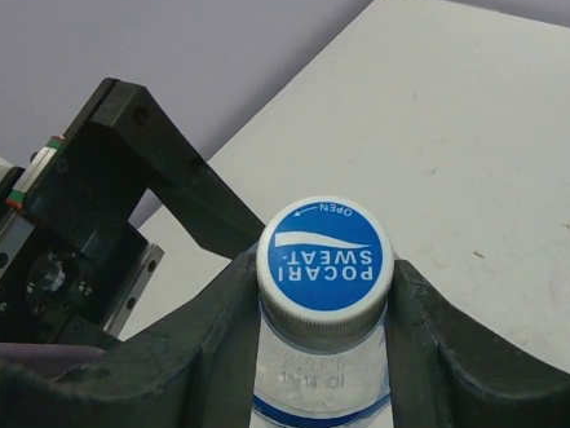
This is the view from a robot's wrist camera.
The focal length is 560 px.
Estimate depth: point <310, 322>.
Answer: 4.5 in
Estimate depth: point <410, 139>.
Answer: 26.5 in
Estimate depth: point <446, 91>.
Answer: 27.5 in
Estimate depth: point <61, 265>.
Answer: 8.9 in
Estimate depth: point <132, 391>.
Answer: 2.5 in
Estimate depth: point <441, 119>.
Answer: 26.5 in
